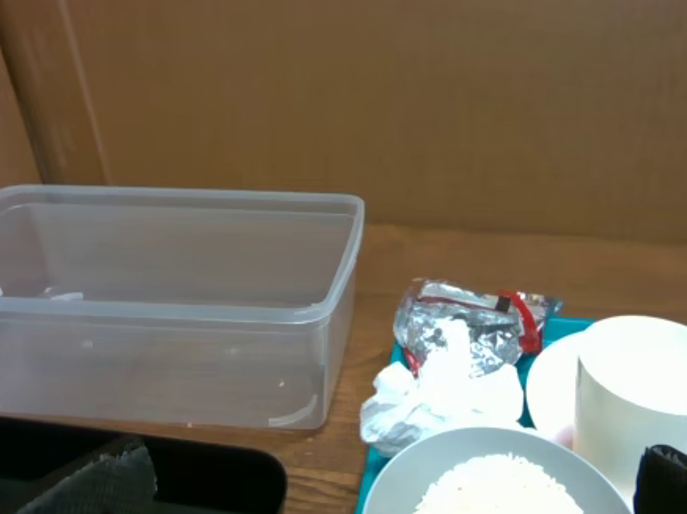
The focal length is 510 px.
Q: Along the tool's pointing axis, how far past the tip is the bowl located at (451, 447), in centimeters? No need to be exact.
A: Moving straight along its axis, the tool tip reaches the level of the bowl located at (451, 447) after 13 cm.
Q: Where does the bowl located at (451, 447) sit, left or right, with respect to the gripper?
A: The bowl located at (451, 447) lies to the gripper's right.
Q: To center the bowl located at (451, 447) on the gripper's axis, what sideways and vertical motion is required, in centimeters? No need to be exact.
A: To line the gripper up with the bowl located at (451, 447) in its own frame, it should move 3 cm to the right and 12 cm down.
